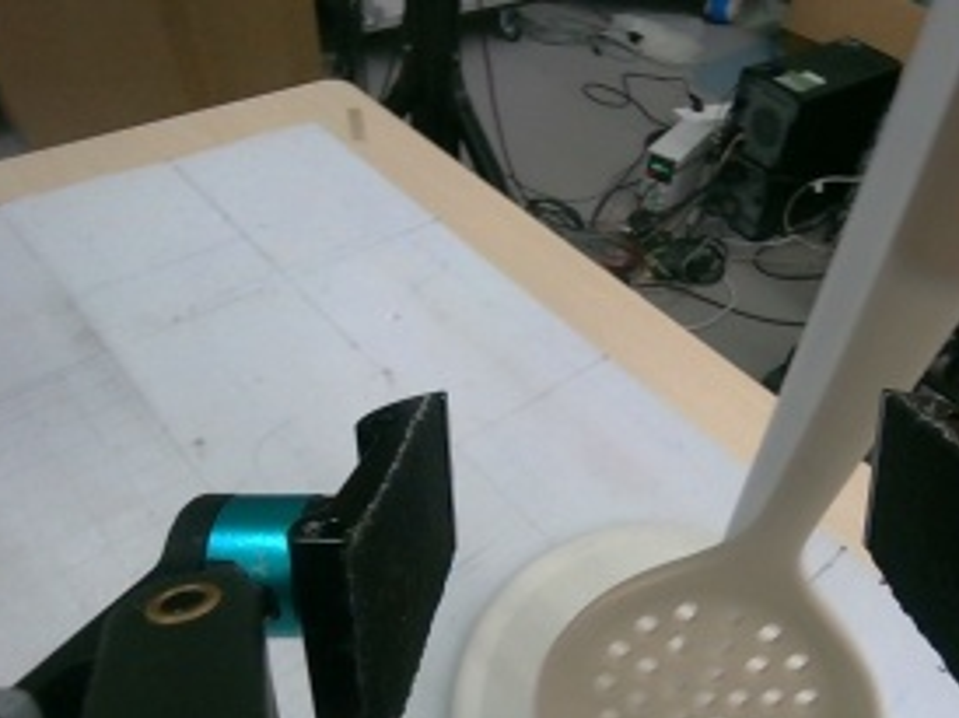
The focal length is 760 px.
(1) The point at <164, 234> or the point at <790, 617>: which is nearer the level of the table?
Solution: the point at <164, 234>
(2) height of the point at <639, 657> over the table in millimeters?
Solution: around 134 millimetres
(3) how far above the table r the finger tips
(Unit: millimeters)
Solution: around 269 millimetres
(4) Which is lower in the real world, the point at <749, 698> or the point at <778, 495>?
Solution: the point at <749, 698>
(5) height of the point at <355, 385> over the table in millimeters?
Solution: around 0 millimetres
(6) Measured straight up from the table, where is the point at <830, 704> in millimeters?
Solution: around 137 millimetres
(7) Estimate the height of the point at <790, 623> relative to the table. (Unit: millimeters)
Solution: around 158 millimetres
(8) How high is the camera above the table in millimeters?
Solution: around 354 millimetres
